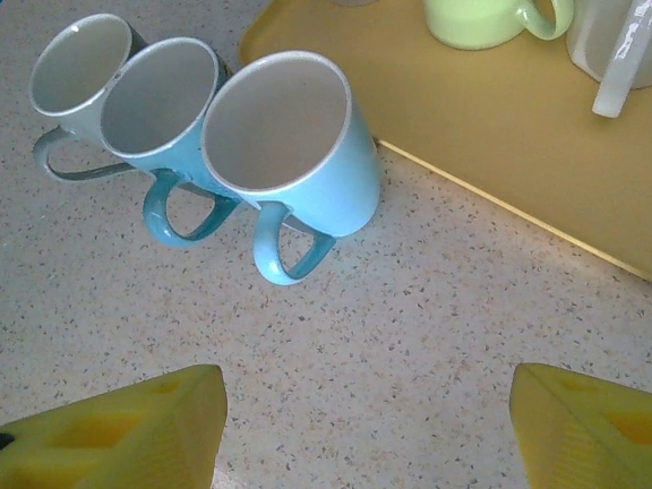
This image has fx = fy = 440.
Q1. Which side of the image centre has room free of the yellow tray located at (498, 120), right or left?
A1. left

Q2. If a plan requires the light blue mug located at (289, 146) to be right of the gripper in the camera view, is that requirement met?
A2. no

